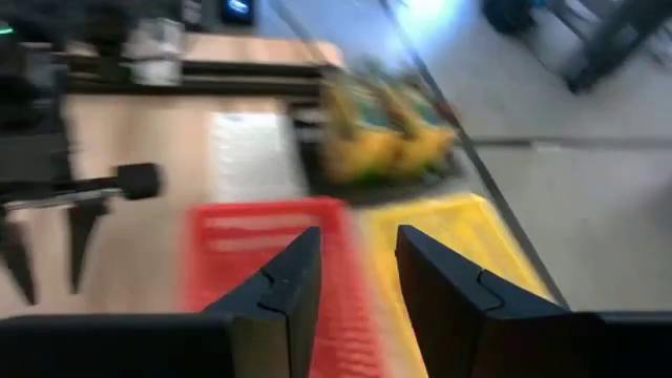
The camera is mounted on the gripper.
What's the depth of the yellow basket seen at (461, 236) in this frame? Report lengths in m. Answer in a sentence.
The camera sees the yellow basket seen at (461, 236) at a depth of 0.308 m.

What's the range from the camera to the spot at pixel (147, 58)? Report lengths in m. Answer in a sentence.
The depth of the spot at pixel (147, 58) is 0.539 m.

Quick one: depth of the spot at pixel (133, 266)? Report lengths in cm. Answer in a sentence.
From where the picture was taken, the spot at pixel (133, 266) is about 38.7 cm away.

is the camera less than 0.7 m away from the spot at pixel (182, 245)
Yes

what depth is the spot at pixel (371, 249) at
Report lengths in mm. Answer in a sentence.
The camera is separated from the spot at pixel (371, 249) by 248 mm.

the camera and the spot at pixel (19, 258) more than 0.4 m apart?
No

